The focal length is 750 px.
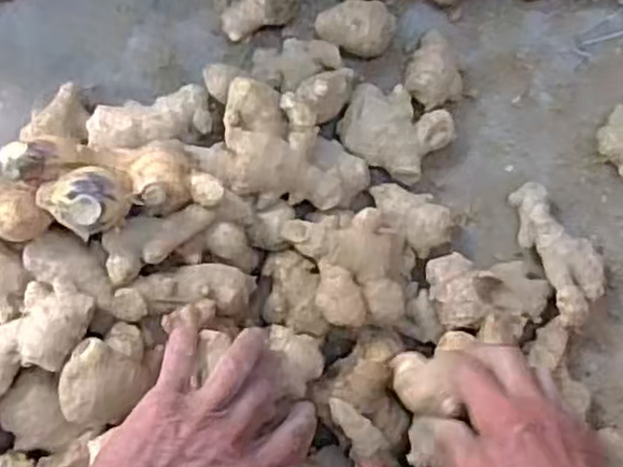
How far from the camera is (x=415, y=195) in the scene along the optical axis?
598 mm

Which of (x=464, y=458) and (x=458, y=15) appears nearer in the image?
(x=464, y=458)

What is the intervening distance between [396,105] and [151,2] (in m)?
0.244

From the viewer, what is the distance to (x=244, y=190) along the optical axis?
0.554 meters

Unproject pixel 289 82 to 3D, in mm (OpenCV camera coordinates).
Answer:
(-18, -126, 627)

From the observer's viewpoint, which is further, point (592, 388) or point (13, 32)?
point (13, 32)

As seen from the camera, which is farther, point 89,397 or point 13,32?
point 13,32

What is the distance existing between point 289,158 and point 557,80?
0.257 meters

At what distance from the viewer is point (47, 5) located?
66.9 cm

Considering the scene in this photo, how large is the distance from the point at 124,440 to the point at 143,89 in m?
0.336

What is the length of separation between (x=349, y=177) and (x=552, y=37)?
0.748 feet

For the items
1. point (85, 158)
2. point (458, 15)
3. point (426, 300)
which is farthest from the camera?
point (458, 15)

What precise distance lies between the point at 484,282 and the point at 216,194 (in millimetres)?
213

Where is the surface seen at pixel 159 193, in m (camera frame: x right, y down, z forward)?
(-0.100, -0.027, 0.497)

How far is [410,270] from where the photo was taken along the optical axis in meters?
0.595

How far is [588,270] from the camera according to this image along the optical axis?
1.909ft

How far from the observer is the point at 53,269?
50.6 cm

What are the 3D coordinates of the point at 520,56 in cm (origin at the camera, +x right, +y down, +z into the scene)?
(18.3, -15.5, 65.2)

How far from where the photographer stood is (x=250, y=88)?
1.828 ft

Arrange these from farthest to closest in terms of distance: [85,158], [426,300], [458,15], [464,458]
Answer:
1. [458,15]
2. [426,300]
3. [85,158]
4. [464,458]

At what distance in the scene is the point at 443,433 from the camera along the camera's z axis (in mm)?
486

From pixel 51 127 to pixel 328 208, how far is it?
0.233m

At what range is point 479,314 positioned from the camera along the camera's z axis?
0.561 m
